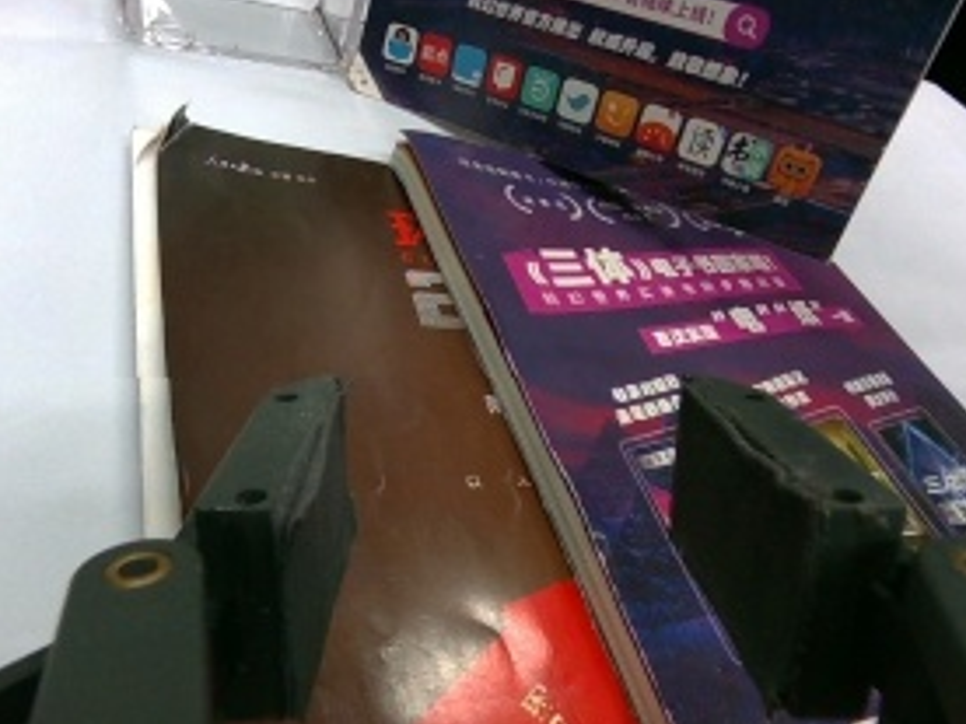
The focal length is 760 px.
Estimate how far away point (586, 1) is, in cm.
26.9
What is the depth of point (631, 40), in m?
0.271
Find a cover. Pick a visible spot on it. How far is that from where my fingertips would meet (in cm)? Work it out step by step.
Where the fingertips would meet: at (515, 428), depth ≈ 11.4 cm
Cover: at (705, 78), depth ≈ 27.2 cm
Ahead = object depth − fingertip depth = 27.2 − 11.4 = 15.8 cm
Right of the fingertips ≈ 8.2 cm
Down from the fingertips ≈ -11.5 cm
Straight-line distance = √(ahead² + right² + down²) = √(15.8² + 8.2² + (-11.5)²) = 21.2 cm
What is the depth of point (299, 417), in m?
0.089
